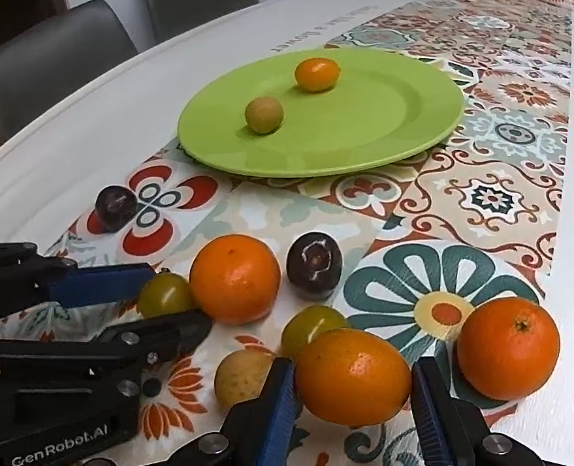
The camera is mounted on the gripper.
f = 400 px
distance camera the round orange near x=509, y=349 around 12cm
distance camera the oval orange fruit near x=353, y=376 around 11cm
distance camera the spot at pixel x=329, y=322 around 15cm
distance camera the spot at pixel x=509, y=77 around 34cm
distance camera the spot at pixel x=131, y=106 around 41cm
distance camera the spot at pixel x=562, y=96 around 31cm
